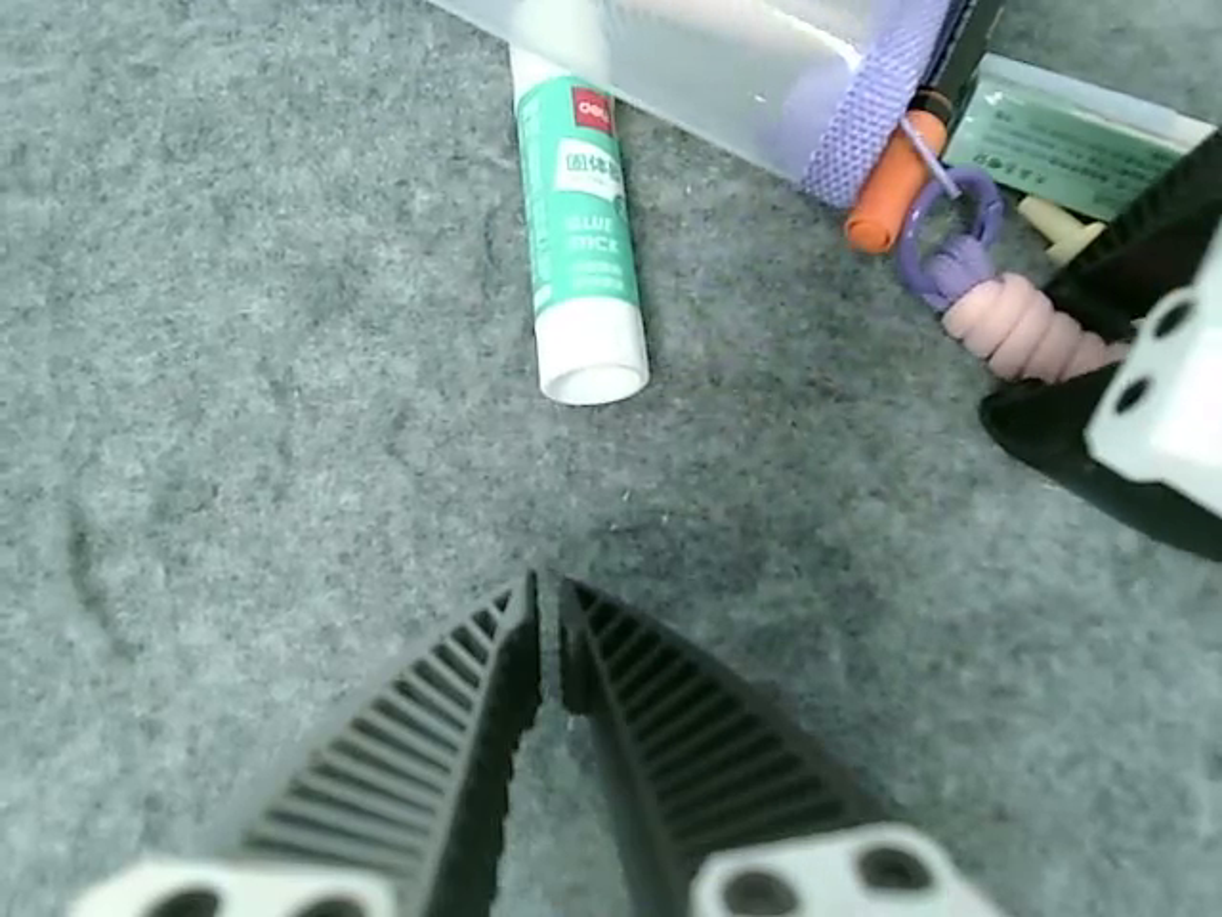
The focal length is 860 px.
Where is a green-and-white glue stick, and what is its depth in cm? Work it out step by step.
Pixel: (583, 272)
Opposite edges: (566, 74), (596, 403)
Apparent size = sqrt((596 - 566)^2 + (403 - 74)^2) = 330 px
Real size ≈ 6.4 cm
Distance from the camera = focal length * real size / apparent size = 860 * 6.4 / 330 = 16.7 cm
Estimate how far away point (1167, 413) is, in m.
0.091
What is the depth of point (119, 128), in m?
0.185
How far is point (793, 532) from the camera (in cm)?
15.9
